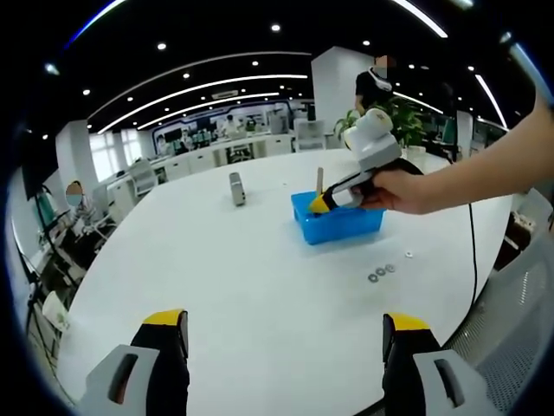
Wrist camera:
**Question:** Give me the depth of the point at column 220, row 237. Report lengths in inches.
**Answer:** 14.5 inches.

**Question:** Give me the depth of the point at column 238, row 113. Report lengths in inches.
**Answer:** 178.6 inches.

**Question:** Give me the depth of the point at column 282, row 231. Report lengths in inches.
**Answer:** 14.4 inches.

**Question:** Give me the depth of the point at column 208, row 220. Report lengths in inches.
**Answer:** 17.2 inches.

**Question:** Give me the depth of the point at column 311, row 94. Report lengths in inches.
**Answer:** 179.7 inches.

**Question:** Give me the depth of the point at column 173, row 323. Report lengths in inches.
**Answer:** 2.9 inches.

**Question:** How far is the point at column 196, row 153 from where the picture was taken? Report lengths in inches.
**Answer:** 88.5 inches.

